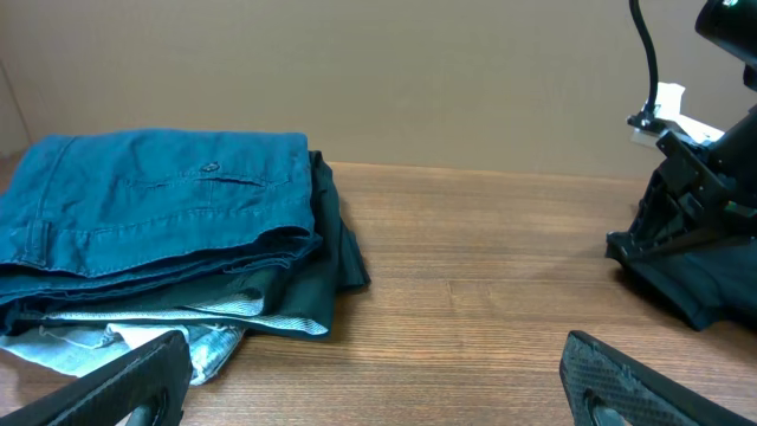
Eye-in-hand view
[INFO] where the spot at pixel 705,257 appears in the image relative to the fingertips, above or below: Above.
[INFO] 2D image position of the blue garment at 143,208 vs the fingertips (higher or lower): Higher.
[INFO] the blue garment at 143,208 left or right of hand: Left.
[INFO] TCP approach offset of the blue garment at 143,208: 20 cm.
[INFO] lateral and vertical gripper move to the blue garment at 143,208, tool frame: Left 18 cm, down 6 cm.
